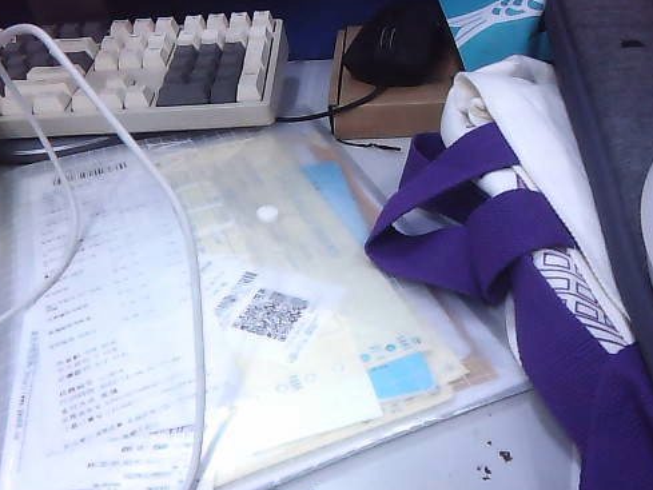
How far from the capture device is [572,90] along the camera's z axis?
32.1 cm

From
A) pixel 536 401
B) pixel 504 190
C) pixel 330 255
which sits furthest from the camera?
pixel 330 255

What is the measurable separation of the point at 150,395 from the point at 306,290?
8.8 centimetres

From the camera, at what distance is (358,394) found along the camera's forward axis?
250 millimetres

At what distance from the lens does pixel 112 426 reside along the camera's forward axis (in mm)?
248

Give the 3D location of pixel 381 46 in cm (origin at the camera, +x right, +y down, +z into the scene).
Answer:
(4.1, -14.8, 45.8)

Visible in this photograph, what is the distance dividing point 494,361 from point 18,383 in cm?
21.2

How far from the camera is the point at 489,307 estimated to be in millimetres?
291

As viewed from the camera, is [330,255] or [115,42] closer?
[330,255]

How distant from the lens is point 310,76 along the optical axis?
1.864ft

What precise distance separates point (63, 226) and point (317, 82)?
274 millimetres

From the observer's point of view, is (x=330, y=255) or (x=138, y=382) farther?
(x=330, y=255)

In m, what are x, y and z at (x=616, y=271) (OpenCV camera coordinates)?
(0.118, 0.011, 0.243)

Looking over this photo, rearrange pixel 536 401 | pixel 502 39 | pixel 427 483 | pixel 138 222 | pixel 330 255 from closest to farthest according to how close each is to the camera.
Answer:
pixel 427 483 → pixel 536 401 → pixel 330 255 → pixel 138 222 → pixel 502 39

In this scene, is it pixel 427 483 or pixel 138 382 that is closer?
pixel 427 483

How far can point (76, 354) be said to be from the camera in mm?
282

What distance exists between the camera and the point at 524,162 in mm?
294

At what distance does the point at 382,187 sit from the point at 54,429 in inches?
9.40

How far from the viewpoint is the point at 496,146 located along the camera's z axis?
30.4cm

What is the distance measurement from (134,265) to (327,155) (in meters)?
0.16

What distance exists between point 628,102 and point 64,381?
0.29 metres

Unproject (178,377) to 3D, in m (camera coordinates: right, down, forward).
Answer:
(-0.064, 0.057, 0.264)

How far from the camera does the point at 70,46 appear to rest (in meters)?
0.51
